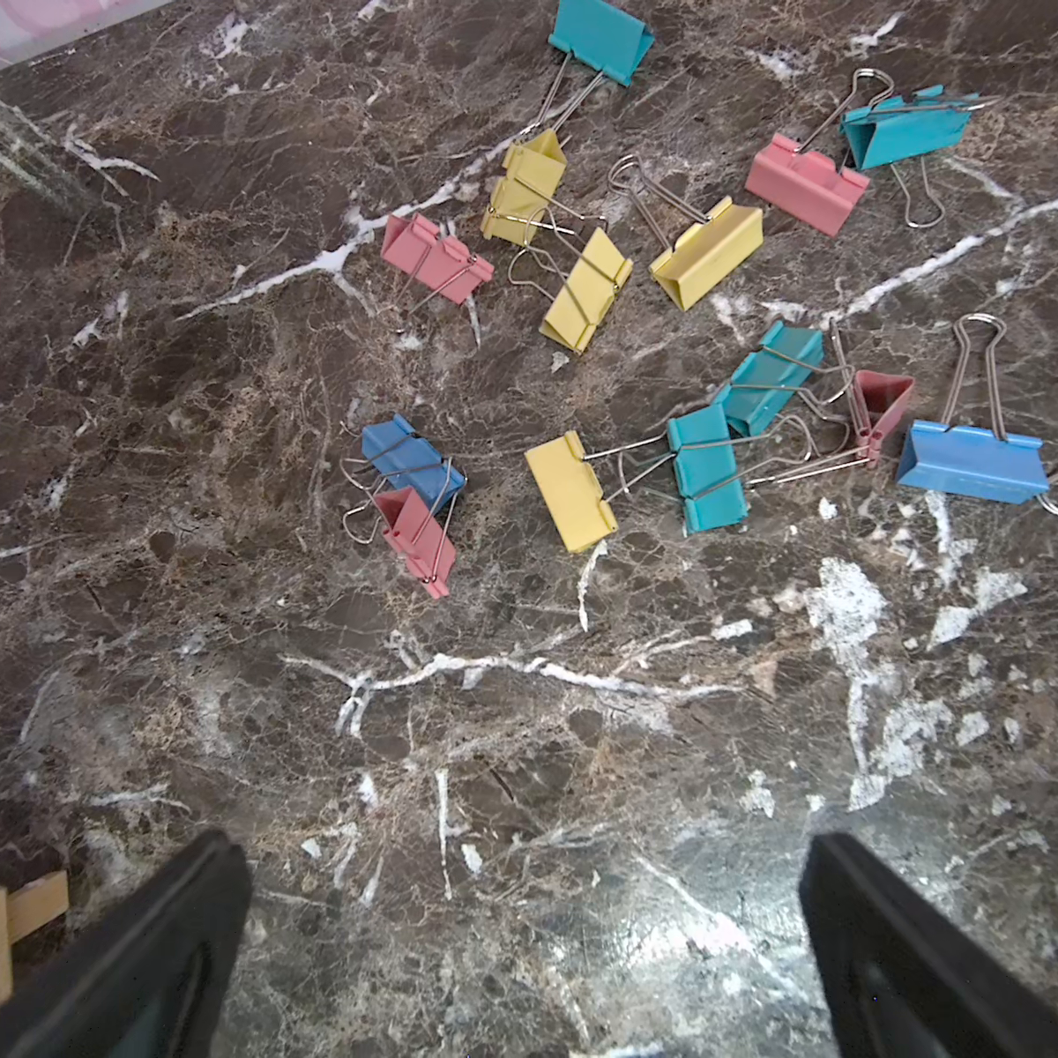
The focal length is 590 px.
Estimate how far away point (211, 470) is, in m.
0.333
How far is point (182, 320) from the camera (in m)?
0.349
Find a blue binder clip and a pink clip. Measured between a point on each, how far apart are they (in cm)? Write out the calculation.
Blue binder clip: at (968, 460), depth ~ 25.2 cm
Pink clip: at (798, 182), depth ~ 28.0 cm
Gap in the image plane ~ 13.9 cm
Depth gap = 28.0 - 25.2 = 2.8 cm
Straight-line distance = sqrt(gap in the image plane**2 + depth gap**2) = sqrt(13.9**2 + 2.8**2) = 14.2 cm
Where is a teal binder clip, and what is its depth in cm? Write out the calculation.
Location: (697, 435)
Edges: (693, 413), (719, 526)
Span in pixels = sqrt((719 - 693)**2 + (526 - 413)**2) = 116 px
Actual span ~ 5.1 cm
Distance from the camera = focal length * actual span / span in pixels = 590 * 5.1 / 116 = 25.9 cm
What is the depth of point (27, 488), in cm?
35.2
